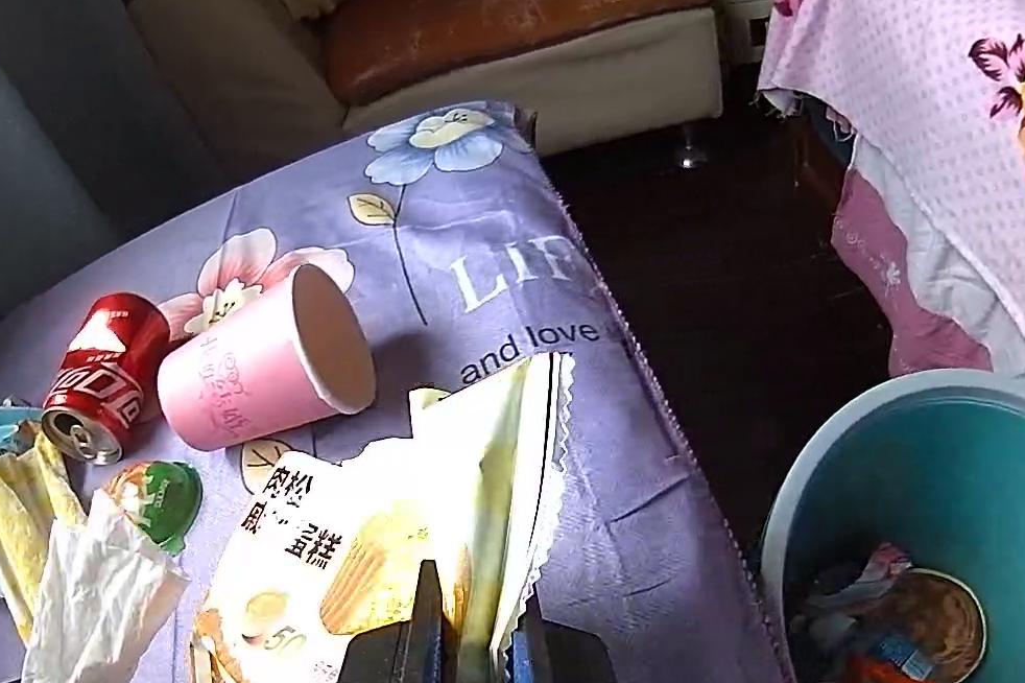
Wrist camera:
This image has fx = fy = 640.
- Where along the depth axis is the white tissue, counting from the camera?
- 181 millimeters.
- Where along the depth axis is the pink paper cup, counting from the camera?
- 247 millimeters.
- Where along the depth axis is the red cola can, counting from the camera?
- 311 millimeters.
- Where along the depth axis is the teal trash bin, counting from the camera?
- 289 millimeters.
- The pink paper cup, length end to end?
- 100 millimeters.
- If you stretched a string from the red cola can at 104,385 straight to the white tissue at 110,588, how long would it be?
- 172 millimeters.
